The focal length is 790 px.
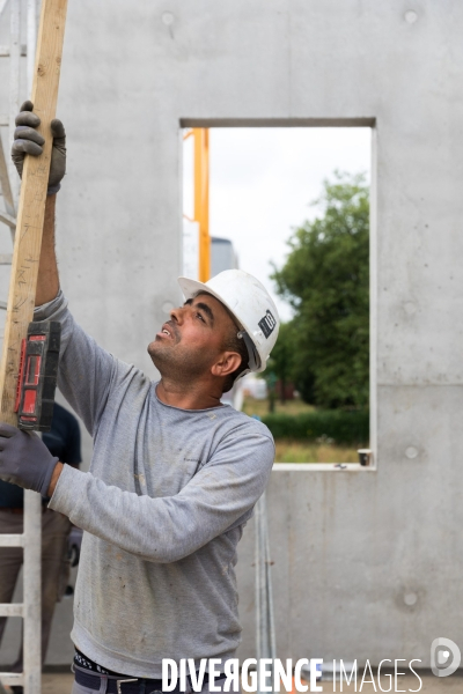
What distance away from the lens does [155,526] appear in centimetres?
195

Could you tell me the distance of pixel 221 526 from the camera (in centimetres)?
210

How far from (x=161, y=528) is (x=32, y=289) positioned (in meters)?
0.74

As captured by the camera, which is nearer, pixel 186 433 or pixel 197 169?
pixel 186 433

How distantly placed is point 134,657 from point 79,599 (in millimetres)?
274

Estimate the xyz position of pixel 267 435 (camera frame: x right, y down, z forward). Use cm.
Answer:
(11, 26, 233)

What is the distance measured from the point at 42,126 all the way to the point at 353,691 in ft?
13.1

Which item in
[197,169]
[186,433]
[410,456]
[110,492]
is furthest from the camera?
[197,169]

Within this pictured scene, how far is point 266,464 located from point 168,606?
49 centimetres

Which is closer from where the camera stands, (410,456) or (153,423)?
(153,423)

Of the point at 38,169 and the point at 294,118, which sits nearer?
the point at 38,169

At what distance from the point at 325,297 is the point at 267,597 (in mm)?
35723

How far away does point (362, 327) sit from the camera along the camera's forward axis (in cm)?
3675

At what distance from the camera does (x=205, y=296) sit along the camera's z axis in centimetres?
259

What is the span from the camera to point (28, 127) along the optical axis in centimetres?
216

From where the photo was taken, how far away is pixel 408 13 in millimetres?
5082

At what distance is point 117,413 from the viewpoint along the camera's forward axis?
2449mm

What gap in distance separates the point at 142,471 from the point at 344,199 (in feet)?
134

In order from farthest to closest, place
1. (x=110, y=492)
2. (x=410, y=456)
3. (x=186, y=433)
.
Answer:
(x=410, y=456)
(x=186, y=433)
(x=110, y=492)

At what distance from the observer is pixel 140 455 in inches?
91.4

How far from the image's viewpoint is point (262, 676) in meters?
2.72

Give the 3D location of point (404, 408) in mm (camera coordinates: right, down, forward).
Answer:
(1121, 401, 5102)

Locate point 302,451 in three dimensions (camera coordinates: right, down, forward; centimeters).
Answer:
(296, 436, 3275)
